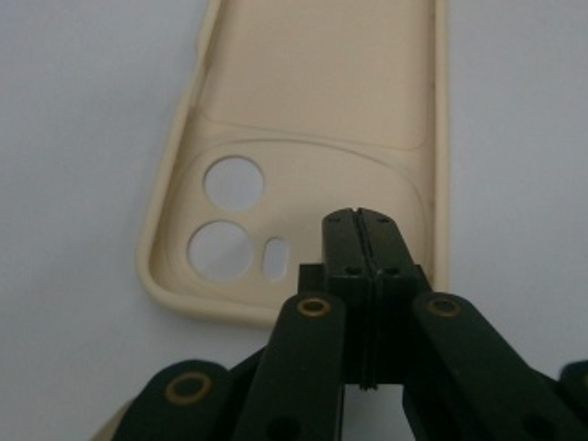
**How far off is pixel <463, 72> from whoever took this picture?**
Roughly 14.0 cm.

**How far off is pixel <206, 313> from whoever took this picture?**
Roughly 9.4 cm.

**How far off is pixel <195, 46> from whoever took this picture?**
Roughly 13.9 cm.

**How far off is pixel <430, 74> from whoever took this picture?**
Roughly 13.9 cm.

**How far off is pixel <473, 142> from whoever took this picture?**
Roughly 13.0 cm.

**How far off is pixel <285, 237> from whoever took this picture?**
Roughly 10.7 cm.

